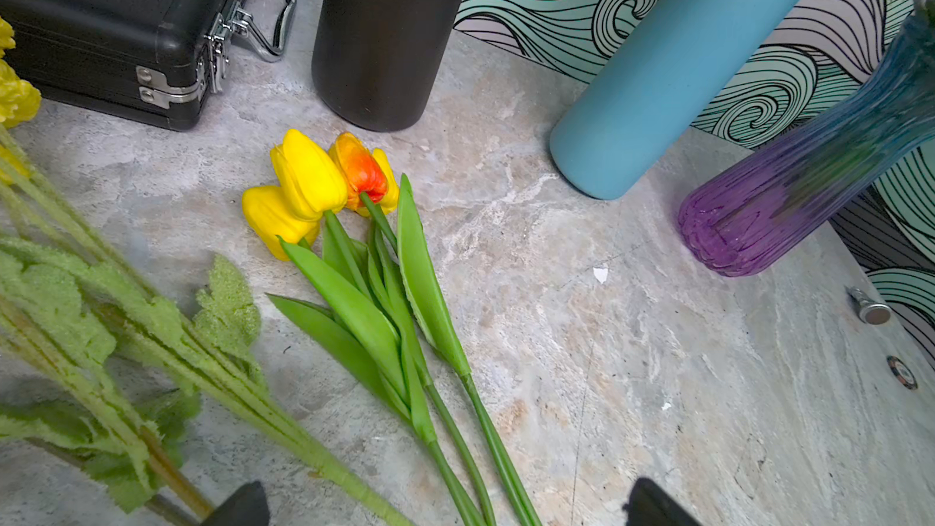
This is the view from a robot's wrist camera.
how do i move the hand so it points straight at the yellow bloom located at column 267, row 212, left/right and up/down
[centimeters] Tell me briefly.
10.3cm left and 1.2cm up, then it's aligned.
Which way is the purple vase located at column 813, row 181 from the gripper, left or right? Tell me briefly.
My answer: right.
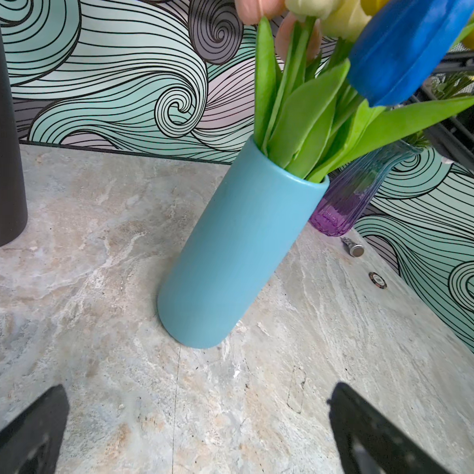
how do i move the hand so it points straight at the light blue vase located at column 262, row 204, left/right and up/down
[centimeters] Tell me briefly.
4.8cm right and 2.1cm up, then it's aligned.
